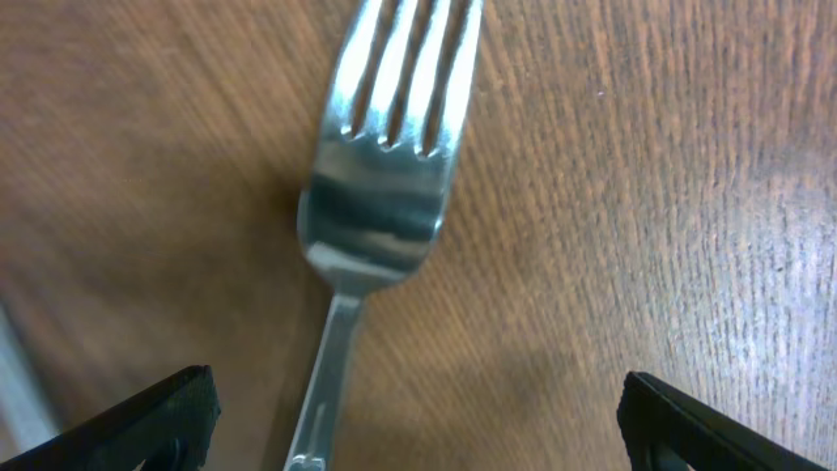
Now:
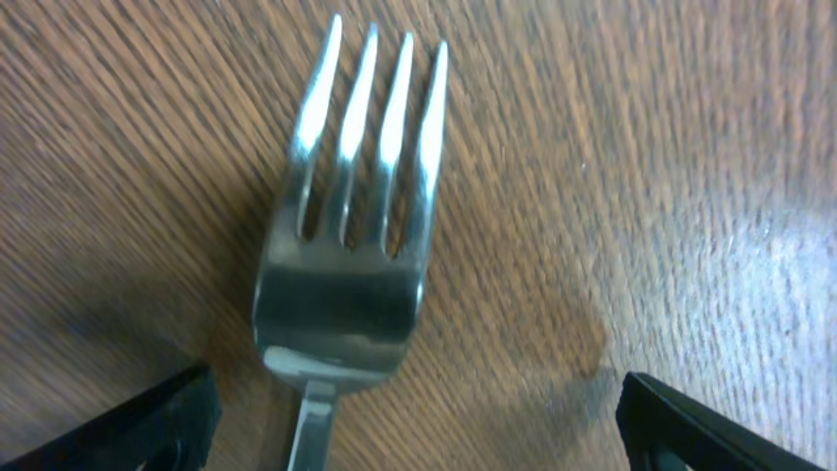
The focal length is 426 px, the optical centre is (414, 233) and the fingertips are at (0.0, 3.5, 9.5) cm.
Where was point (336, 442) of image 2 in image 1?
[357, 346]
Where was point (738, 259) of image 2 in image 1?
[738, 194]
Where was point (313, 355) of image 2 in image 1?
[347, 251]
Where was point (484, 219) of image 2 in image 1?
[506, 139]
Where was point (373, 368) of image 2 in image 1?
[398, 266]
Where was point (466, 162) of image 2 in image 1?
[493, 84]
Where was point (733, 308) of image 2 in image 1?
[730, 243]
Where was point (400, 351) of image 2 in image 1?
[422, 253]
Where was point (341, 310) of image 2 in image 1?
[375, 209]
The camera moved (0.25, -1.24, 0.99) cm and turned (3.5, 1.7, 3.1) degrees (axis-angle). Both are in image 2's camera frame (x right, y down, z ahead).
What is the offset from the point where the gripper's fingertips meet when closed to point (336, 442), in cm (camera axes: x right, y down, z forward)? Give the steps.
Same point in image 1: (357, 346)
Lens distortion: small
With the camera's turn undone = (357, 346) rotated by (-3.5, -1.7, -3.1) degrees = (350, 378)
Shift in y = 378 - 442 = -64 px
Pixels from centre = 378 - 233 = 145 px
Depth = (focal length · move down - pixels from centre · move ahead) / shift = (426 · (-1.24) - 145 · 0.99) / (-64) = (-528.24 - 143.55) / (-64) = -671.79 / (-64) = 10.5 cm
Right of the camera = (x - centre x) · depth / focal length = (336 - 414) · 10.5 / 426 = -1.9 cm
Down from the camera = (y - centre y) · depth / focal length = (442 - 233) · 10.5 / 426 = 5.2 cm
From the fingertips = (right, down, depth) - fingertips = (-1.9, 5.2, 10.5) - (0.0, 3.5, 9.5) = (-1.9, 1.7, 1.0) cm
Between the fingers? no
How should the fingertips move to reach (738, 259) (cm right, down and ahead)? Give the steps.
Same point in image 1: (738, 194)
Lens distortion: small
With the camera's turn undone = (738, 194) rotated by (-3.5, -1.7, -3.1) degrees = (715, 204)
Shift in y = 204 - 259 = -55 px
Pixels from centre = 204 - 233 = -29 px
Depth = (focal length · move down - pixels from centre · move ahead) / shift = (426 · (-1.24) - (-29) · 0.99) / (-55) = (-528.24 - (-28.71)) / (-55) = -499.53 / (-55) = 9.1 cm
Right of the camera = (x - centre x) · depth / focal length = (738 - 414) · 9.1 / 426 = 6.9 cm
Down from the camera = (y - centre y) · depth / focal length = (259 - 233) · 9.1 / 426 = 0.6 cm
From the fingertips = (right, down, depth) - fingertips = (6.9, 0.6, 9.1) - (0.0, 3.5, 9.5) = (6.9, -2.9, -0.4) cm
Between the fingers? no
